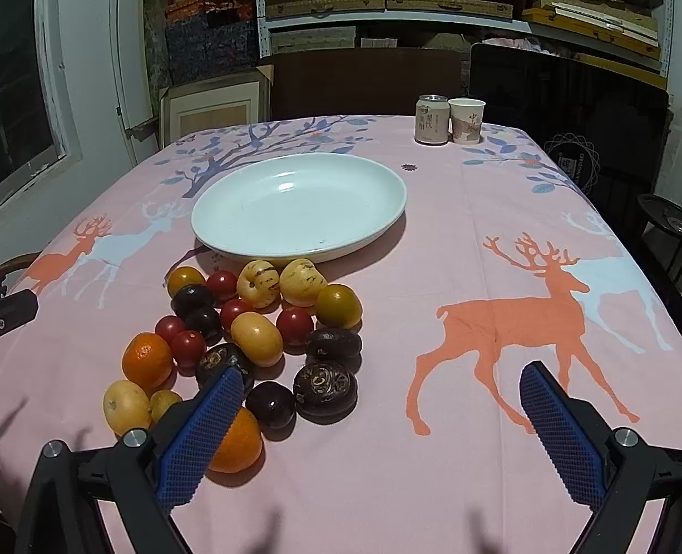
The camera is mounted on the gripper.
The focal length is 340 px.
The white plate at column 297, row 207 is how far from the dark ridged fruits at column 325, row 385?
0.26 metres.
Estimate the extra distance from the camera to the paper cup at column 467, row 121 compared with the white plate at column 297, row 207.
0.13 metres.
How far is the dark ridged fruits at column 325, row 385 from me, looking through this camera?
0.21 metres.
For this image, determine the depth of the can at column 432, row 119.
0.56 metres.
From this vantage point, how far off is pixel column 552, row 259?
0.31 metres.
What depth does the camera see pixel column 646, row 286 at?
0.25 metres.
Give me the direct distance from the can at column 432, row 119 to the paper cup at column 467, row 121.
0.07 metres.
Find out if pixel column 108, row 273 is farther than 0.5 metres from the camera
No.
